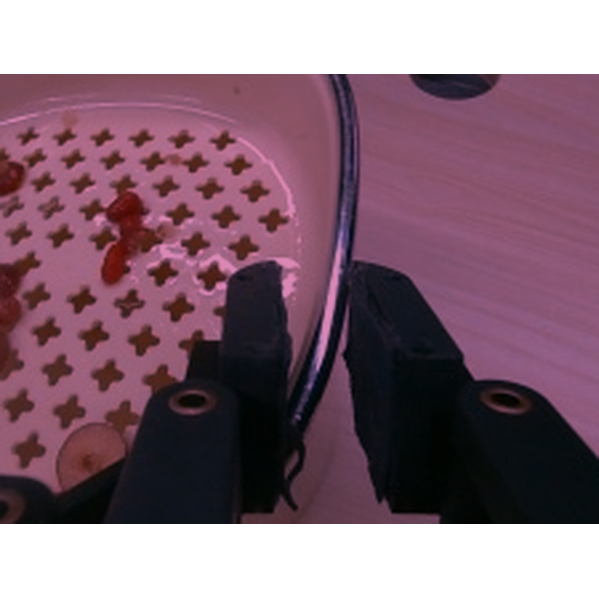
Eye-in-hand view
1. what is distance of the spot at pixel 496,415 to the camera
7.1 cm.
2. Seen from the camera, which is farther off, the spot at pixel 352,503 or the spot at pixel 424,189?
The spot at pixel 424,189.
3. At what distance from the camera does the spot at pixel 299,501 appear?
21.3 cm.
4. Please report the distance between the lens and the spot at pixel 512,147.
29.3 cm.
